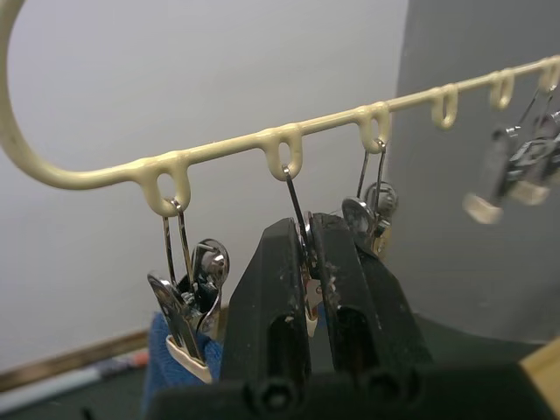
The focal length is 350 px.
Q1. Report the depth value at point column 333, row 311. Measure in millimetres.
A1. Approx. 66 mm

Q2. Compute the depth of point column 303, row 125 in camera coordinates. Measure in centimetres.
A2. Approx. 12.8 cm

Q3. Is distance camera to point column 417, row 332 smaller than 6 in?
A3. Yes

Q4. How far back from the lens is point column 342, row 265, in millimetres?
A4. Approx. 75 mm

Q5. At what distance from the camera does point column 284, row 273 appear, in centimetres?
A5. Approx. 7.6 cm

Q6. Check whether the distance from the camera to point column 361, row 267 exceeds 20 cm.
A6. No

